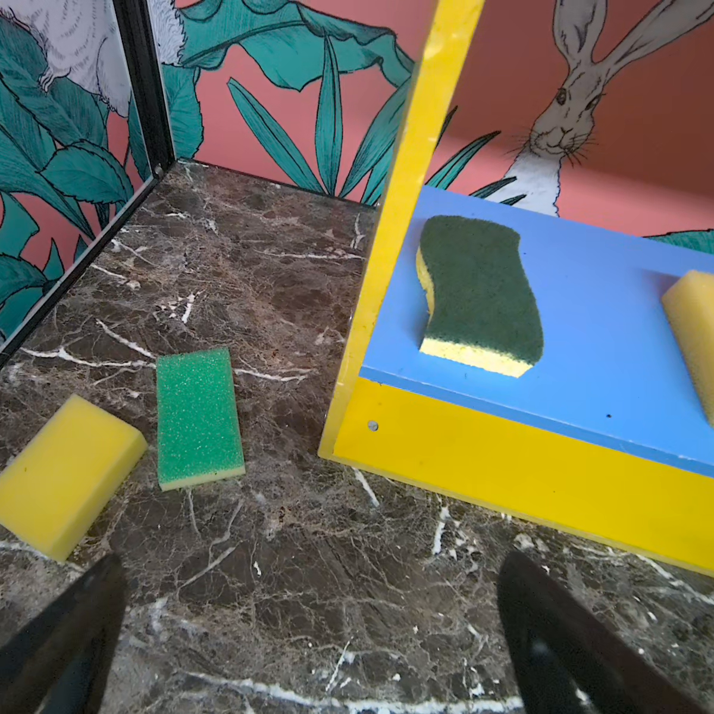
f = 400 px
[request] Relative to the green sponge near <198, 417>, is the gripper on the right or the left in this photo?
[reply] Right
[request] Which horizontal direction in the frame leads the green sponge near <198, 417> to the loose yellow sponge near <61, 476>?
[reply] Left
